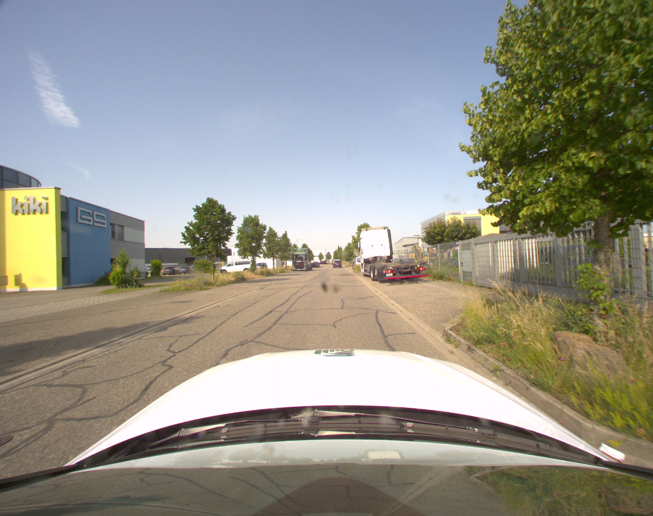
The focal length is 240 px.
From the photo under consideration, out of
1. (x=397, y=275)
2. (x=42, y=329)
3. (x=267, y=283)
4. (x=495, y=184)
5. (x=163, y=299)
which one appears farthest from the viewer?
(x=267, y=283)

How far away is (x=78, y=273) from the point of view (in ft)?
62.8

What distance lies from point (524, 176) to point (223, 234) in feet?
52.2

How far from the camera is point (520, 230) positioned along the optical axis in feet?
11.6

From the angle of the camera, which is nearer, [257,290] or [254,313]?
[254,313]

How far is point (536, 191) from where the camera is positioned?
2826mm

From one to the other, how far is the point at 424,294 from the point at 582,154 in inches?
283

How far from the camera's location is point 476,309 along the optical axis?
4.20 metres

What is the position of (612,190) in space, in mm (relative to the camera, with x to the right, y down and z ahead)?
(3568, -833, 3102)

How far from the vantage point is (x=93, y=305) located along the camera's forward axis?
9159 millimetres

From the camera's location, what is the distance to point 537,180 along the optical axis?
2880mm

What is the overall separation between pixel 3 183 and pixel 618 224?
3105cm

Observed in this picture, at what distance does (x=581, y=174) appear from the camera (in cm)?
260

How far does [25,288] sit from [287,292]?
1988 cm

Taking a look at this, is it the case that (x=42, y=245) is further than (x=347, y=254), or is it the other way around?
(x=347, y=254)

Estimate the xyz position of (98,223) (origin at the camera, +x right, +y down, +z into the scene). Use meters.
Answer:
(-20.50, -2.84, 21.58)

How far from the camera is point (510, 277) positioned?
8.78 meters

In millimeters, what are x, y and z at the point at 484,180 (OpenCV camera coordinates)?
(1871, -913, 2981)

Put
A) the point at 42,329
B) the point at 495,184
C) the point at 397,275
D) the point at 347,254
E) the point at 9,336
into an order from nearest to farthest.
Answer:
the point at 495,184
the point at 9,336
the point at 42,329
the point at 397,275
the point at 347,254

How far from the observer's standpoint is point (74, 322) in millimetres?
6672

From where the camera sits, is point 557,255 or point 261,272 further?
point 261,272

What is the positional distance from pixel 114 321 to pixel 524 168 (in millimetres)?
9514

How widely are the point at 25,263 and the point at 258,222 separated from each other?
16.2m
